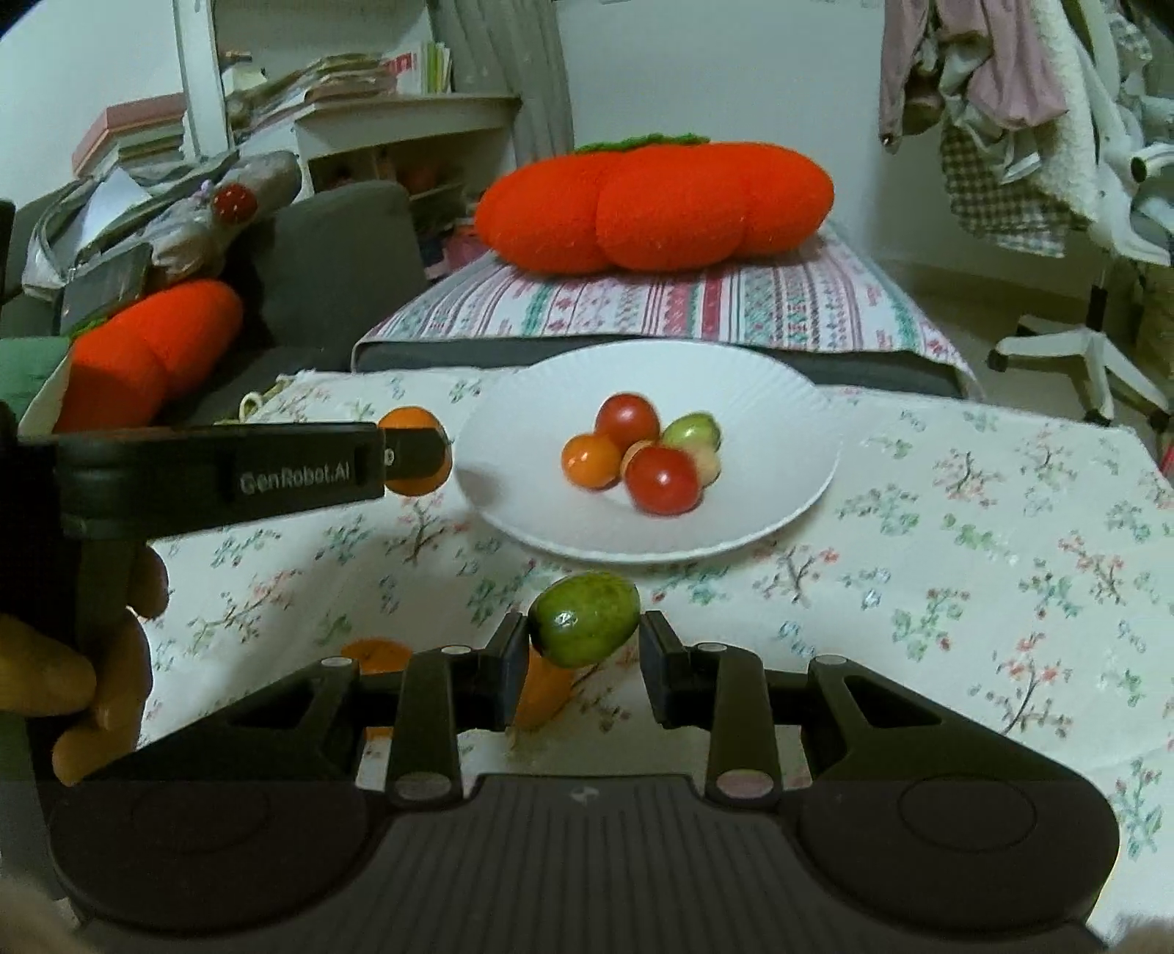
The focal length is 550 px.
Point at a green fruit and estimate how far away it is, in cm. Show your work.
Location: (585, 614)
Opposite edges: (576, 575), (594, 664)
Size in the image = √((594 − 576)² + (664 − 575)²) = 91 px
Real size ≈ 2.4 cm
Distance = focal length × real size ÷ size in the image = 550 × 2.4 ÷ 91 = 14.5 cm
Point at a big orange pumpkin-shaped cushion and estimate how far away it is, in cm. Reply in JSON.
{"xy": [650, 207], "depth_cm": 38.0}
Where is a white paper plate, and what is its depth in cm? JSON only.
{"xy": [780, 428], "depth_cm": 29.6}
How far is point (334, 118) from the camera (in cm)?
87.1
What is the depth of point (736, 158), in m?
0.39
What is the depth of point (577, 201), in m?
0.40
